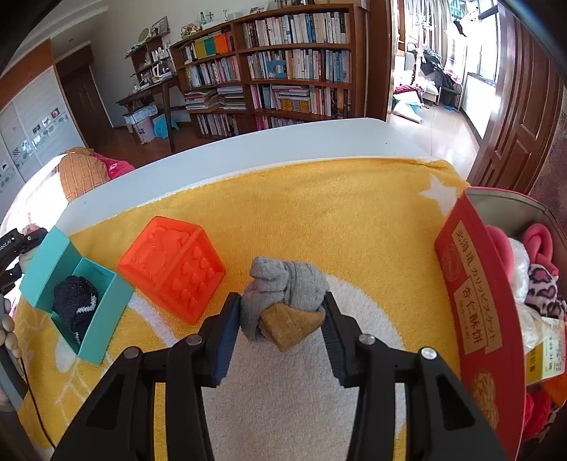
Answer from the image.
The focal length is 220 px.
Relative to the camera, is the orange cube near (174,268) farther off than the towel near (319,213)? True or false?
False

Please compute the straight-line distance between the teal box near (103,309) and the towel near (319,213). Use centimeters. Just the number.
20.9

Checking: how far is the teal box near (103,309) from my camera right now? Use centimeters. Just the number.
12.9

